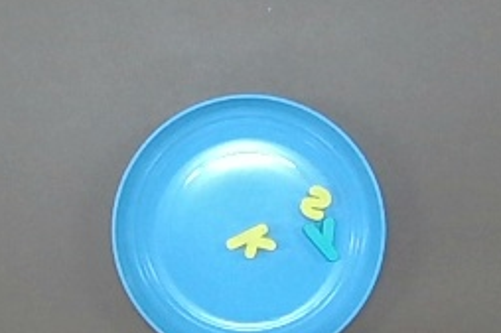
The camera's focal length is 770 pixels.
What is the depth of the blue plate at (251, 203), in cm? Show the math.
Real size ≈ 19.7 cm
Edges: (113, 230), (385, 230)
Apparent size = 385 - 113 = 272 px
Depth = focal length · real size / apparent size = 770 · 19.7 / 272 = 55.8 cm
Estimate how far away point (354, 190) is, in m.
0.559
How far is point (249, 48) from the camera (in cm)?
56.7
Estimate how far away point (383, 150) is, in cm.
57.1
